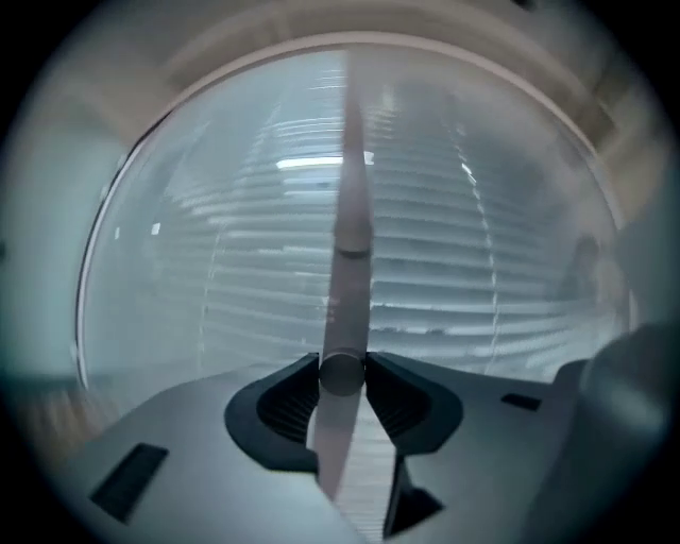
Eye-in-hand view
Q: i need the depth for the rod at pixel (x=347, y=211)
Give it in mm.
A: 133 millimeters
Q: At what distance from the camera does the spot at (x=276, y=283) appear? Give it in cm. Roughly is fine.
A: 16 centimeters
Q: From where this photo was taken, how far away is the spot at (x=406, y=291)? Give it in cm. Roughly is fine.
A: 15 centimeters
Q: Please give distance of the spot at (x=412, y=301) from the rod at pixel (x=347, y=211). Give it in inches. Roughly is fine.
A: 4 inches
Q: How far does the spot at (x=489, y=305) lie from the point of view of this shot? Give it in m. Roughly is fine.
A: 0.14 meters
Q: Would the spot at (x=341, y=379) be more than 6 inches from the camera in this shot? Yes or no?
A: no
